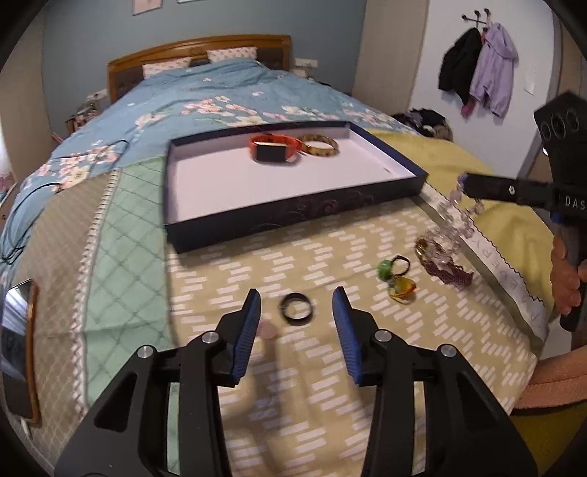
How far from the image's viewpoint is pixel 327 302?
152 millimetres

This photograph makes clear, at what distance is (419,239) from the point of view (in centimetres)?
20.2

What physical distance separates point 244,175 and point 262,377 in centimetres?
20.9

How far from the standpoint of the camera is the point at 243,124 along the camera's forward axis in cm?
52.4

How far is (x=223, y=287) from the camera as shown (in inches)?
5.96

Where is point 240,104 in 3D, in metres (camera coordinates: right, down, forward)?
(-0.217, -0.515, 0.755)

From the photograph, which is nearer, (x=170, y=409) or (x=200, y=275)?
(x=170, y=409)

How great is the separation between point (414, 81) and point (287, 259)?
2182mm

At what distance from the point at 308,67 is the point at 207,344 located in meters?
2.621

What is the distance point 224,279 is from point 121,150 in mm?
704

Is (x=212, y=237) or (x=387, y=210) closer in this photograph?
(x=212, y=237)

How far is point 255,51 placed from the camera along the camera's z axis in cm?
150.1

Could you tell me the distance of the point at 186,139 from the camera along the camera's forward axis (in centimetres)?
26.6

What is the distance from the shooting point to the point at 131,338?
110 millimetres

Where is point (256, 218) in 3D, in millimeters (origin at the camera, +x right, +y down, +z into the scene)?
(-31, -14, 178)

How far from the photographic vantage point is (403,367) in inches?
2.17

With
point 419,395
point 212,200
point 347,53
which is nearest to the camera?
point 419,395

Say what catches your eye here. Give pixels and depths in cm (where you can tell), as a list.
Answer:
- purple bracelet (449, 273)
- green ring (385, 272)
- bedspread (294, 385): 10.9 cm
- tray (206, 235): 16.6 cm
- black ring (296, 309)
